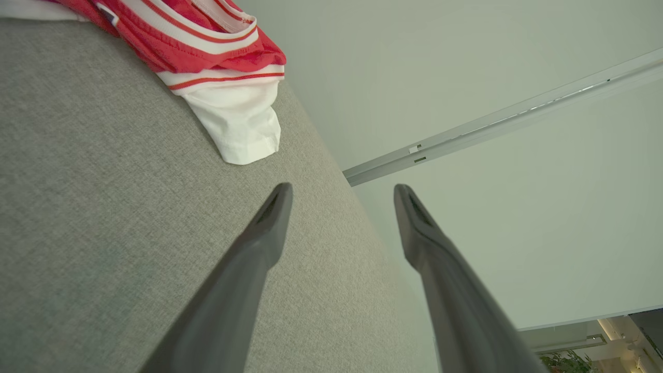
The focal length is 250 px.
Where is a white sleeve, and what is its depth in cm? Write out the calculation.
Position in the image: (239, 125)
Endpoints: (229, 86), (237, 164)
Size in the image = √((237 − 229)² + (164 − 86)²) = 78 px
True size ≈ 6.5 cm
Depth = focal length × true size ÷ size in the image = 250 × 6.5 ÷ 78 = 20.8 cm
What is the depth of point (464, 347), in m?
0.055
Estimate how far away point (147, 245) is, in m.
0.141
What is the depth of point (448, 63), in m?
0.606
